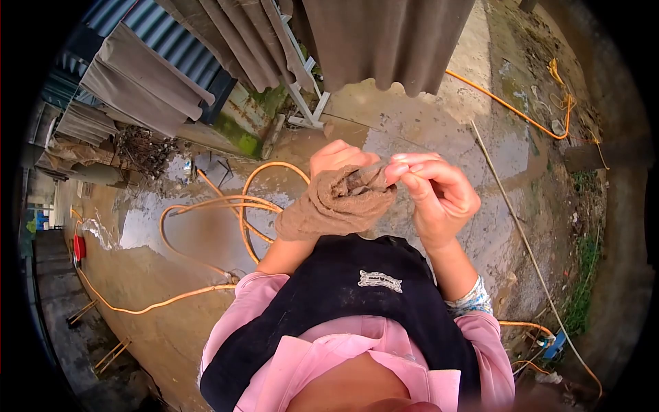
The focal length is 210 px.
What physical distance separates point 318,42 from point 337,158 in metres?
0.41

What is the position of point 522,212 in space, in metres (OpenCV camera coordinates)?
(1.569, -0.021, 1.306)

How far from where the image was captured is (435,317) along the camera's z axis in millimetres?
223

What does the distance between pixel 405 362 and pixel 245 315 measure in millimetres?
191

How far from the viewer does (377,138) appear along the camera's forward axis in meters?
1.43

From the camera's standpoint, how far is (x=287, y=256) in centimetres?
33.9

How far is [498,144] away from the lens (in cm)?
134.5

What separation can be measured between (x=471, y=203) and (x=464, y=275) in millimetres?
150

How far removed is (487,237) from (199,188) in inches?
92.81

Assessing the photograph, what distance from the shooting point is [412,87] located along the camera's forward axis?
0.50 metres

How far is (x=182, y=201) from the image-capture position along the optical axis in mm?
1479

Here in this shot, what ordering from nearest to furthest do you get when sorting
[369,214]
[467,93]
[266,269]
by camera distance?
[369,214]
[266,269]
[467,93]

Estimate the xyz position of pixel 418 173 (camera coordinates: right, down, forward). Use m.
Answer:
(0.067, -0.035, 0.167)

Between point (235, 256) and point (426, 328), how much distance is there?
1.51 meters

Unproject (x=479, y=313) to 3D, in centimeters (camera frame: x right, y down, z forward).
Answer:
(22.3, 15.7, 25.6)

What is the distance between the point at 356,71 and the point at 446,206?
0.54m

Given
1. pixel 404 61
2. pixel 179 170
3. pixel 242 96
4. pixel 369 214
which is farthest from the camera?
pixel 179 170

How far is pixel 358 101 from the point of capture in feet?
4.65

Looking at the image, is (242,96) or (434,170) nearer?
(434,170)

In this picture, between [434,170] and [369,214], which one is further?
[369,214]

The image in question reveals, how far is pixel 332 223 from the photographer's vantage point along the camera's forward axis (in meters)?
0.18

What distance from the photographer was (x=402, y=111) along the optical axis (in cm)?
139.2

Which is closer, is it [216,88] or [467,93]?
[216,88]
